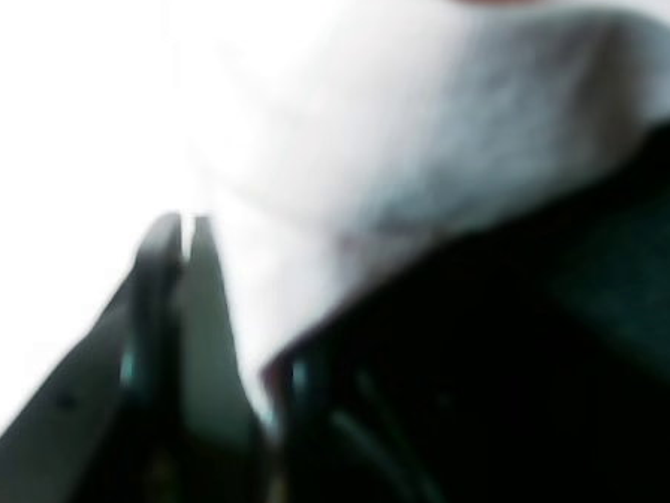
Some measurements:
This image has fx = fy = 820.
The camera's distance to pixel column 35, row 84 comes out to 6.7 inches.
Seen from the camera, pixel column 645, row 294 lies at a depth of 3.8 inches.
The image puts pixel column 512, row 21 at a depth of 3.4 inches.
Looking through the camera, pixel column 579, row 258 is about 3.9 inches away.
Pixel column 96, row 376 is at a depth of 3.3 inches.
